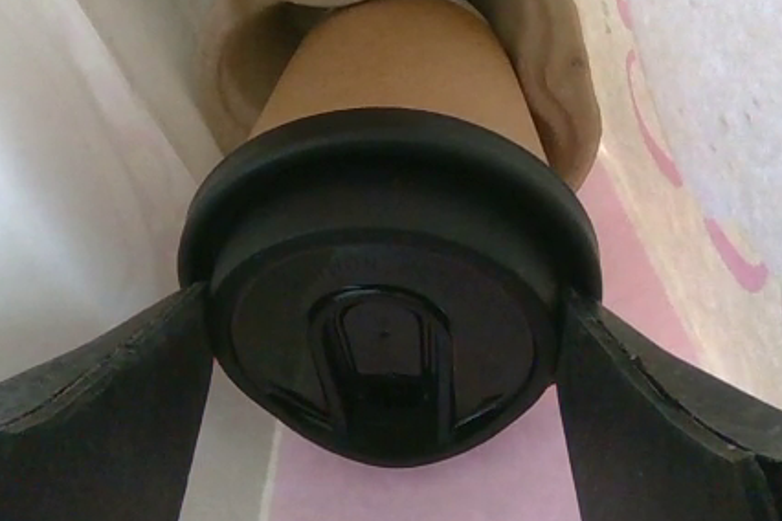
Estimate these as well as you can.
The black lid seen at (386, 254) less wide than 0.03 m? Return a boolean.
False

